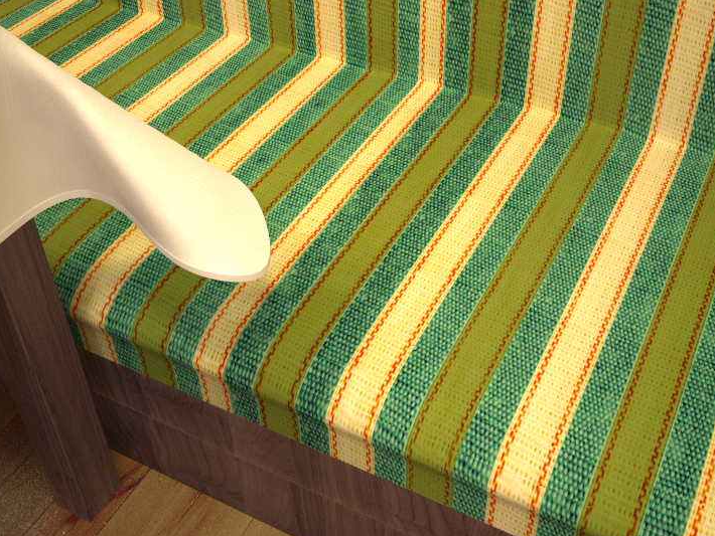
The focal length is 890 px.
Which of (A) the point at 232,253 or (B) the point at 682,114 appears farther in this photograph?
(B) the point at 682,114

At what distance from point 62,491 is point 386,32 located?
33.2 inches

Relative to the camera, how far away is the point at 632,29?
1228mm

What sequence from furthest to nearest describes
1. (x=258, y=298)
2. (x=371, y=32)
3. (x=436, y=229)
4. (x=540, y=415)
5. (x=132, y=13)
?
1. (x=132, y=13)
2. (x=371, y=32)
3. (x=436, y=229)
4. (x=258, y=298)
5. (x=540, y=415)

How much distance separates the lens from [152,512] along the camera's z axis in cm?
128

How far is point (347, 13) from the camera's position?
144 centimetres

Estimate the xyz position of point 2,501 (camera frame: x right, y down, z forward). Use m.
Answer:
(-0.51, 0.33, 1.30)

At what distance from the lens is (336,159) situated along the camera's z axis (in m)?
1.30

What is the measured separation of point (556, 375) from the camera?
0.99 m

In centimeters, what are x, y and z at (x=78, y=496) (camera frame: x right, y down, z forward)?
(-38, 31, 123)

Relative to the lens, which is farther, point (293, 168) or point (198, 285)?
point (293, 168)

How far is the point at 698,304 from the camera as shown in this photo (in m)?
1.07

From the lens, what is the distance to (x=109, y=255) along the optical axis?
45.9 inches

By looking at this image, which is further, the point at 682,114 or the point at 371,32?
the point at 371,32

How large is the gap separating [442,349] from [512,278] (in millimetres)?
148

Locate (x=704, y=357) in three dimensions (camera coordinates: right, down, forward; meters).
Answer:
(0.39, 0.10, 1.01)

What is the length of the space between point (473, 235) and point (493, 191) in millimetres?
100

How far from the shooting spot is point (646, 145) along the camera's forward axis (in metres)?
1.31

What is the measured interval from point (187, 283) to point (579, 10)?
0.66 meters

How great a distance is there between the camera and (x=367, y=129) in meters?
1.36

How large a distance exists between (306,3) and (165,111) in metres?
0.30

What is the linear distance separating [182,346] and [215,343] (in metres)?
0.04

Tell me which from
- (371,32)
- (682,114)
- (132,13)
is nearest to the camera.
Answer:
(682,114)
